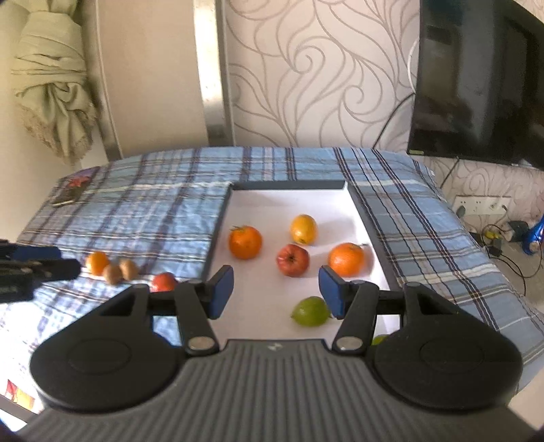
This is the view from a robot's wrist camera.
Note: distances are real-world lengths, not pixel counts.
Question: how far away is the spot at pixel 464,56 from the spot at pixel 142,228
Round it.
Answer: 76 centimeters.

Question: If I'm looking through this camera, how far away is the wall socket near 482,205? Round it.
Answer: 72 centimeters.

Question: Does the red apple near 292,260 appear deeper in the image than the yellow lemon near 303,228? (yes/no)
Answer: No.

Question: Depth reading at the spot at pixel 464,56? Round it.
Answer: 39 centimeters.

Question: Determine the distance from the yellow lemon near 303,228 to the wall socket near 482,205. Round it.
Answer: 87 centimeters.

Question: How far off is the spot at pixel 259,120 from whoever took this picture? Round it.
Answer: 62 centimeters.

